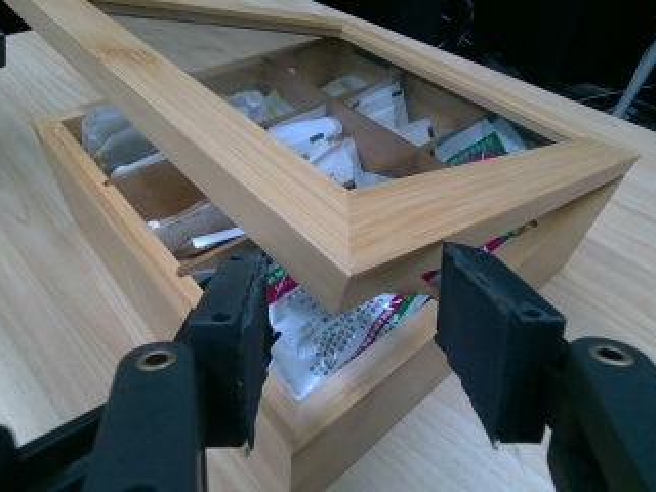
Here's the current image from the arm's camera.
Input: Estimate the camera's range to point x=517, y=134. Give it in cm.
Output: Roughly 27cm.
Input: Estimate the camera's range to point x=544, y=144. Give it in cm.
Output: Roughly 26cm.
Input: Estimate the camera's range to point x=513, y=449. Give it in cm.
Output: Roughly 21cm.
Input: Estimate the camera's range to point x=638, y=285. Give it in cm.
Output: Roughly 29cm.
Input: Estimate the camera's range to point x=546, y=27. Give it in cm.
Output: Roughly 163cm.
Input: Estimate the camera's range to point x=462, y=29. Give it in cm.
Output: Roughly 183cm.
